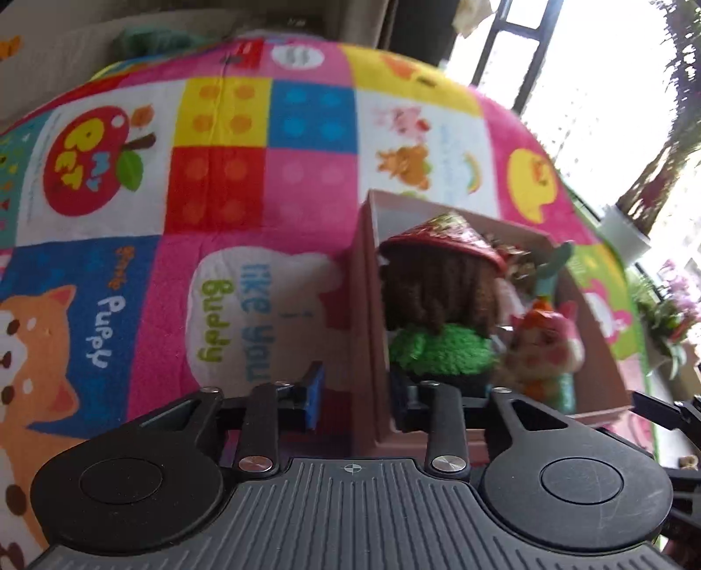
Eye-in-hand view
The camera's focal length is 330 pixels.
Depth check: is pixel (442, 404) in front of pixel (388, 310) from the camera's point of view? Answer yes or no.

Yes.

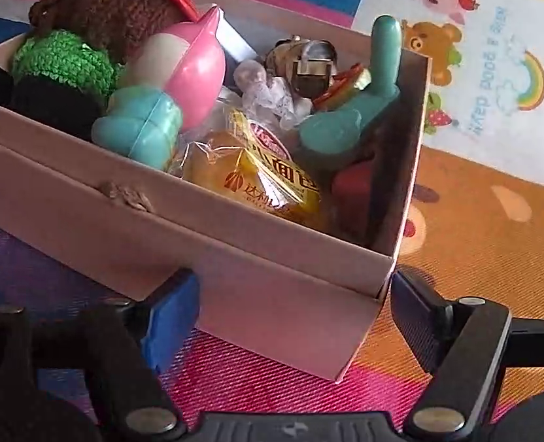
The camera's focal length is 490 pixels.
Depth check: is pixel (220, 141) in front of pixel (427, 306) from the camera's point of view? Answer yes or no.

No.

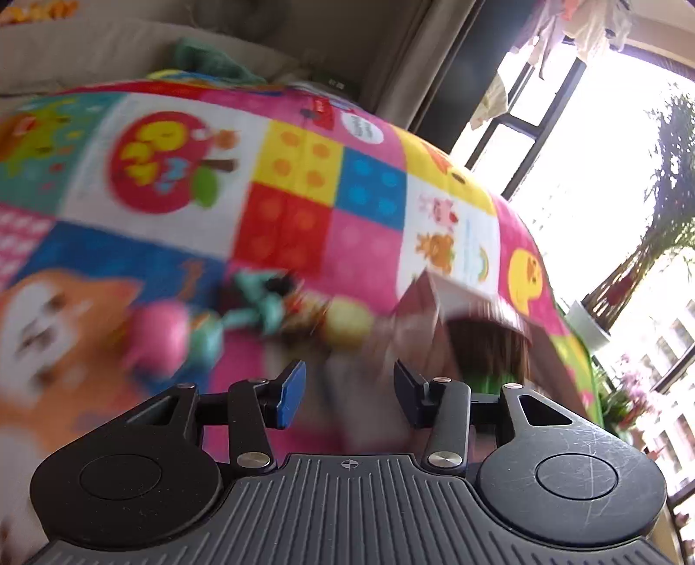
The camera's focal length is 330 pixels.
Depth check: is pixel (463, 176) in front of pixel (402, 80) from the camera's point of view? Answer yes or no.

Yes.

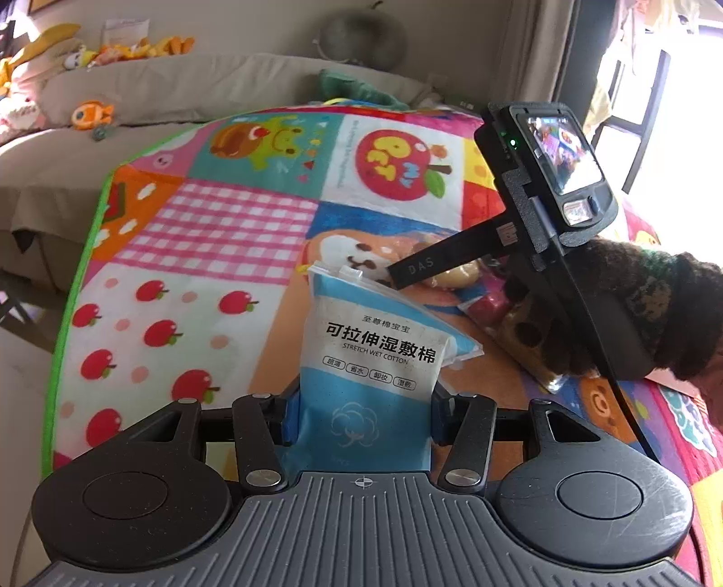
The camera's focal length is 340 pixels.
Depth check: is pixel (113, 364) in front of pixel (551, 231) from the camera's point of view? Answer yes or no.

No.

